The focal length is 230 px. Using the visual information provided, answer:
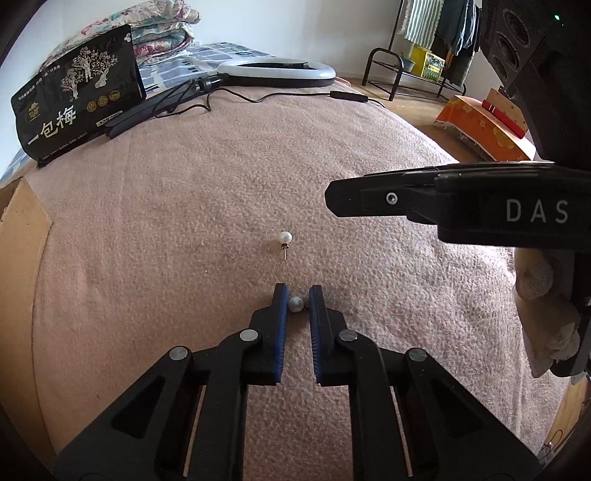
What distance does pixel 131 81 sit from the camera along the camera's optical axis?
19.6 centimetres

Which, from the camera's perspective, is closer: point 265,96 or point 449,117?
point 265,96

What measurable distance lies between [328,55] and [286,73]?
5.235 ft

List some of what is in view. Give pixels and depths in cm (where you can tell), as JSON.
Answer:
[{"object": "black snack bag", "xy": [77, 103]}, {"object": "clothes rack", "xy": [397, 83], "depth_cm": 126.1}, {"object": "ring light", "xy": [276, 69]}, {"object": "pink blanket", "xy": [184, 229], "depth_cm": 14.3}, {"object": "orange box", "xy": [483, 126]}, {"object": "white pearl stud earring", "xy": [286, 237], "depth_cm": 14.3}]

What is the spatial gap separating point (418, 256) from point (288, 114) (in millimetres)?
227

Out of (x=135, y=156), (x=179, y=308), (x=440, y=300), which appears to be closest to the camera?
(x=179, y=308)

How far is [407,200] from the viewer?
0.085 m

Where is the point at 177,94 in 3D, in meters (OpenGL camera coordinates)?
(-0.174, 0.204, -0.257)

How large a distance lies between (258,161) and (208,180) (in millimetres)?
48

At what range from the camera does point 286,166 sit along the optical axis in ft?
0.635

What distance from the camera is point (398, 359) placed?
0.068 meters

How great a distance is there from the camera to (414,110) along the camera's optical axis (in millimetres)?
1353

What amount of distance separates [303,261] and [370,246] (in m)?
0.049

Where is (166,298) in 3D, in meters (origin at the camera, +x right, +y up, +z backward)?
(-0.075, -0.038, -0.113)

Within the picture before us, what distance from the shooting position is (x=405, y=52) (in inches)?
50.07

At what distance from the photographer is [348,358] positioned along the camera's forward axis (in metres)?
0.069

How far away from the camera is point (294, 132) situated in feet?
0.773

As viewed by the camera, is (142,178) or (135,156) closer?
(142,178)
